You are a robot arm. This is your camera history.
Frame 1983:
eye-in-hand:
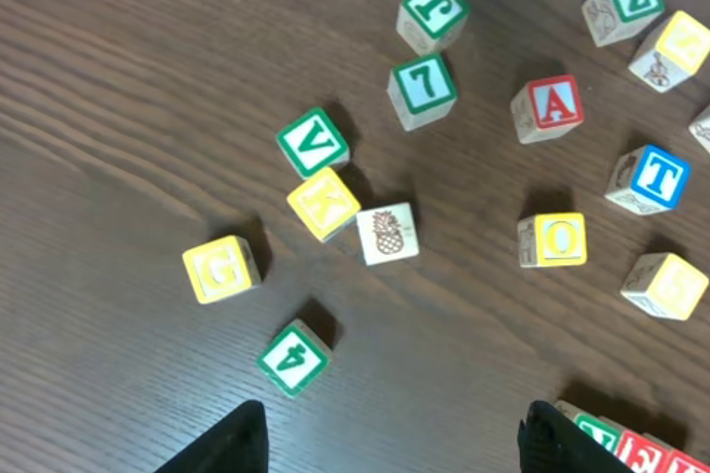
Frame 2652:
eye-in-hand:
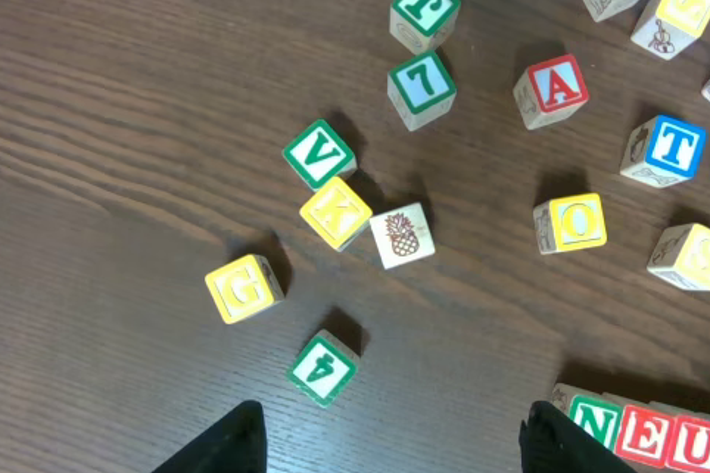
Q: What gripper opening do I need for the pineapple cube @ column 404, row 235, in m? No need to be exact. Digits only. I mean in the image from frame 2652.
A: 0.03
